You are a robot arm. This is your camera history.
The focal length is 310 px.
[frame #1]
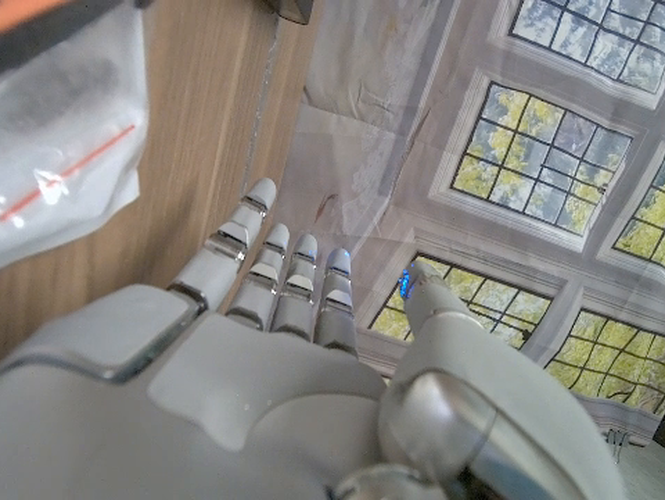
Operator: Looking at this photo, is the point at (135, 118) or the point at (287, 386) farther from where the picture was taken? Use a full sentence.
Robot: In this photo, of the point at (135, 118) and the point at (287, 386), the more distant one is the point at (135, 118).
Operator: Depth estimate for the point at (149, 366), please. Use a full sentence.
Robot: The photo places the point at (149, 366) at a depth of 2.3 inches.
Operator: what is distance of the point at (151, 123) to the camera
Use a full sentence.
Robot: Looking through the camera, the point at (151, 123) is about 4.9 inches away.
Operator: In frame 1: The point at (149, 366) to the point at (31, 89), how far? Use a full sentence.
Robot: The actual distance between the point at (149, 366) and the point at (31, 89) is close to 2.5 inches.
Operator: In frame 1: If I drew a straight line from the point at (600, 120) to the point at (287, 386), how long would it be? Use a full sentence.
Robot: The segment joining the point at (600, 120) and the point at (287, 386) has a length of 27.7 inches.
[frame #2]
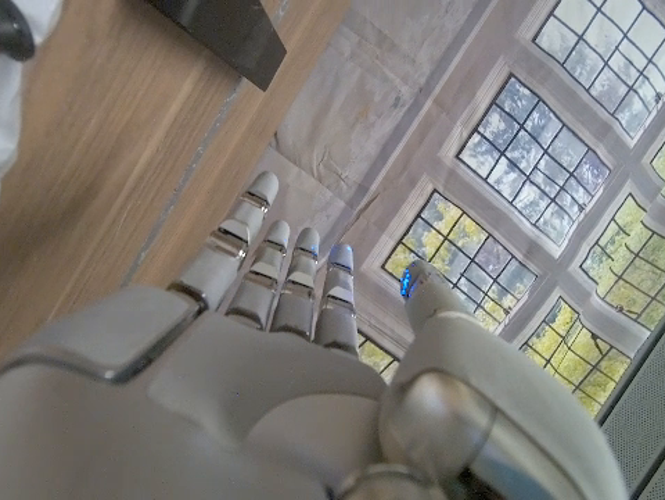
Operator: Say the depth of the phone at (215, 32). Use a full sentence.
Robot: Measured from the camera, the phone at (215, 32) is 6.1 inches away.
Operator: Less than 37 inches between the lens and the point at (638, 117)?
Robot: Yes.
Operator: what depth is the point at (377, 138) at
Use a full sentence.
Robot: The point at (377, 138) appears at a camera distance of 22.2 inches.
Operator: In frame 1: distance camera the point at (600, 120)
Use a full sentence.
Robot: Seen from the camera, the point at (600, 120) lies at a depth of 21.7 inches.
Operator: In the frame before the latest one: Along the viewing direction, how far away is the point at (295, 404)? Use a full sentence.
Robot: The estimated depth of the point at (295, 404) from the camera is 2.4 inches.
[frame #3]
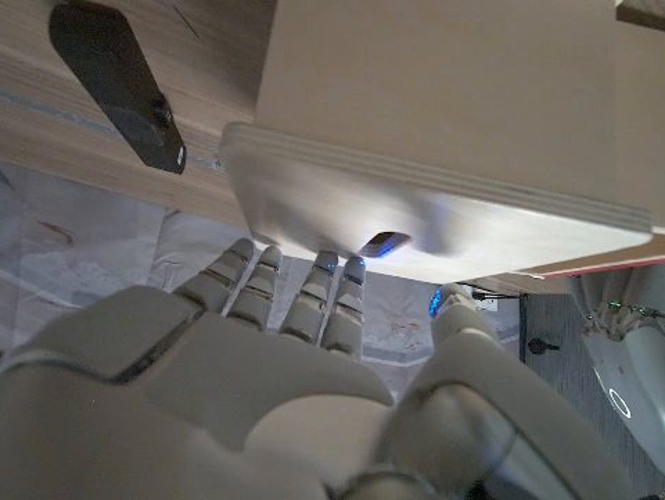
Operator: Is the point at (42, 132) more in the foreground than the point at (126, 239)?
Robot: Yes.
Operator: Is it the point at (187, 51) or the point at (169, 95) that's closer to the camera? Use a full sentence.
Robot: Depth-wise, of the point at (187, 51) and the point at (169, 95), the nearer is the point at (187, 51).
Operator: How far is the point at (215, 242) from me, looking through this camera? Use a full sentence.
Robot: From where the picture was taken, the point at (215, 242) is about 22.0 inches away.
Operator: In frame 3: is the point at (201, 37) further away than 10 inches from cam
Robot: No.
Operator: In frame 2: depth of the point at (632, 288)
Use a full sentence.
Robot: The z-distance from the camera to the point at (632, 288) is 27.6 inches.
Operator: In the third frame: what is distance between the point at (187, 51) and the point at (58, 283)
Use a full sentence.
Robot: The direct distance between the point at (187, 51) and the point at (58, 283) works out to 20.0 inches.
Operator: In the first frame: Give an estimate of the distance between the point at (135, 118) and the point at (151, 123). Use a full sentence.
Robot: The segment joining the point at (135, 118) and the point at (151, 123) has a length of 0.9 inches.
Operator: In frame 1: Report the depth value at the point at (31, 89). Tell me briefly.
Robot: The depth at the point at (31, 89) is 2.6 inches.
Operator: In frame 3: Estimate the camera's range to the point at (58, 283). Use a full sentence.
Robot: In camera coordinates, the point at (58, 283) has a depth of 18.9 inches.
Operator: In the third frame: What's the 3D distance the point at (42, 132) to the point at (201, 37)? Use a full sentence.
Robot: The direct distance between the point at (42, 132) and the point at (201, 37) works out to 9.4 inches.
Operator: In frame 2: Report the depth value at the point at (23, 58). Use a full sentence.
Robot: In camera coordinates, the point at (23, 58) has a depth of 3.6 inches.
